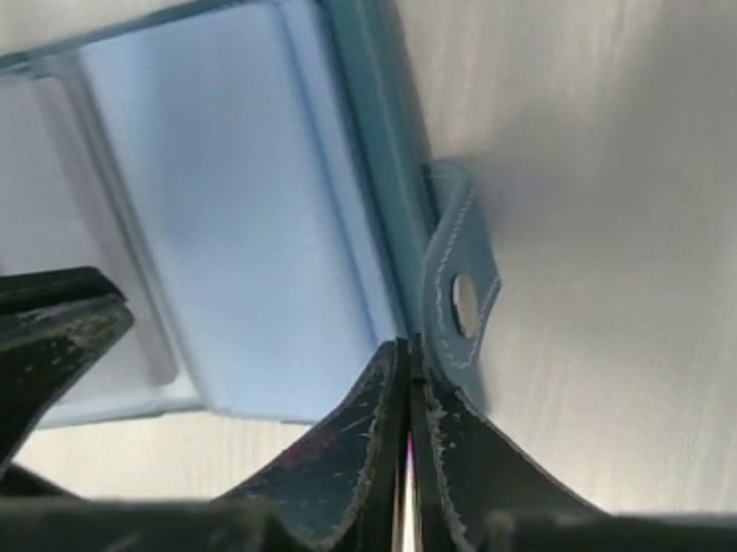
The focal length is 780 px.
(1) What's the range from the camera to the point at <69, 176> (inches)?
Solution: 7.6 in
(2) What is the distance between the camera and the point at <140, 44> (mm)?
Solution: 172 mm
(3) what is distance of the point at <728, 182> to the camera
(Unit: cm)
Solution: 12.5 cm
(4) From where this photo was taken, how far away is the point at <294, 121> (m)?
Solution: 0.157 m
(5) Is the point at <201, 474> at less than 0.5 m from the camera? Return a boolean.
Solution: true
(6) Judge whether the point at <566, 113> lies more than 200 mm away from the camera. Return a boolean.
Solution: false
